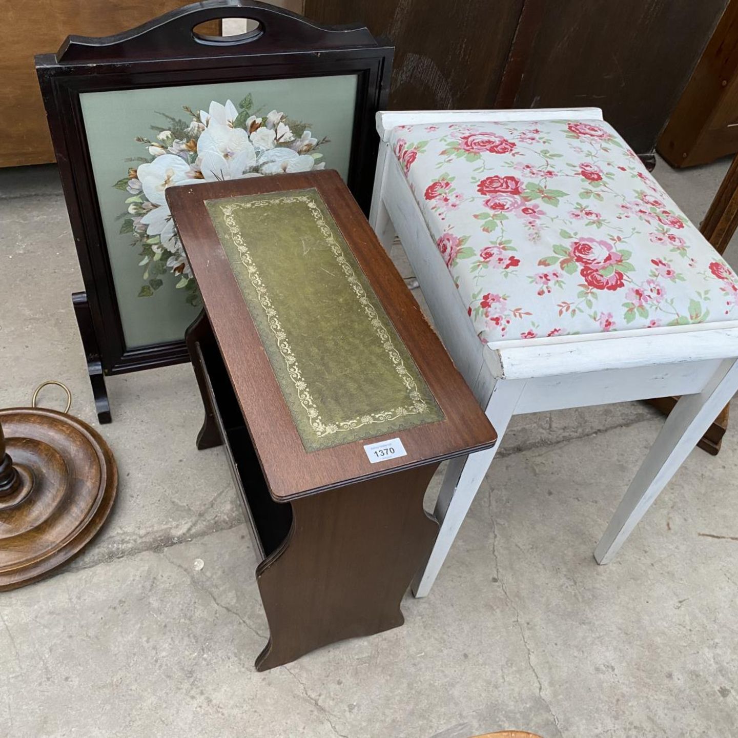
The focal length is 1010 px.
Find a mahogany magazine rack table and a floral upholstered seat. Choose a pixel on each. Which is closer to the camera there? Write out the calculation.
Mahogany magazine rack table: at (320, 398), depth ~ 104.3 cm
Floral upholstered seat: at (559, 229), depth ~ 115.1 cm
Compare the depths: 104.3 < 115.1
Closer to the camera: mahogany magazine rack table
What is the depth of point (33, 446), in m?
1.438
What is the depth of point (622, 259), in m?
1.131
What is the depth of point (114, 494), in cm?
141.5
